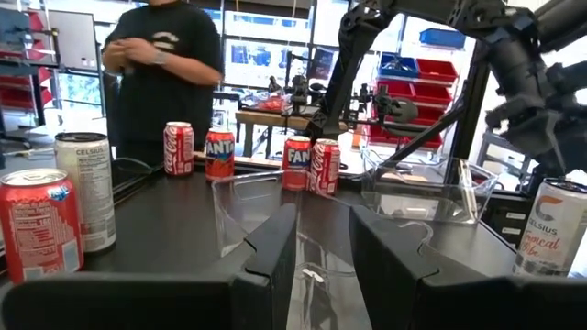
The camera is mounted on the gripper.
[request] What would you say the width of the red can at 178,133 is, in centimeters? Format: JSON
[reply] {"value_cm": 6.6}
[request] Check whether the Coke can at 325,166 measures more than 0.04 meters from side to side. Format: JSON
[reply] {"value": true}
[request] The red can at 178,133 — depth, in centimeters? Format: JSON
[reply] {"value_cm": 69.4}
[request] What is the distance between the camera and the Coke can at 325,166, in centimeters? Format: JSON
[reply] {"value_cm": 67.4}
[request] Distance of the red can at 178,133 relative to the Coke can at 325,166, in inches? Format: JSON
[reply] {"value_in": 13.8}
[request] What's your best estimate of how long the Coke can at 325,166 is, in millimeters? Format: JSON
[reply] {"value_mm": 126}
